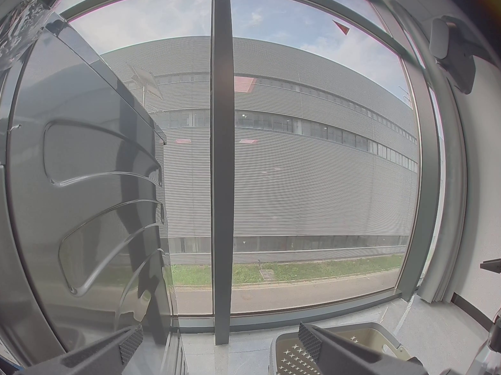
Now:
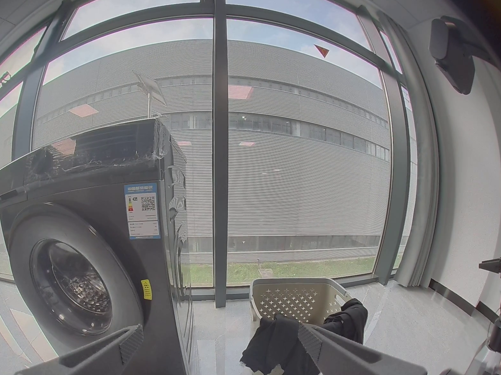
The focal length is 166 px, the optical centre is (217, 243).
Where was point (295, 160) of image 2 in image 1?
[314, 157]
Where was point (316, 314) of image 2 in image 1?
hidden
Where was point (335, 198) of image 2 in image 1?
[358, 204]
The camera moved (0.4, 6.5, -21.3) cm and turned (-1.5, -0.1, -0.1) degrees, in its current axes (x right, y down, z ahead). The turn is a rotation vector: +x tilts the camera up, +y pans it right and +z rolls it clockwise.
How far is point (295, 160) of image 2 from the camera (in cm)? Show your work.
Match in image 1: (314, 157)
Lens distortion: too large to triangulate
Depth by eye ≈ 88.5 cm
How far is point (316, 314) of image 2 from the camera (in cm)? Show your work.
Match in image 1: hidden, so can't triangulate
Depth by eye ≈ 66.1 cm
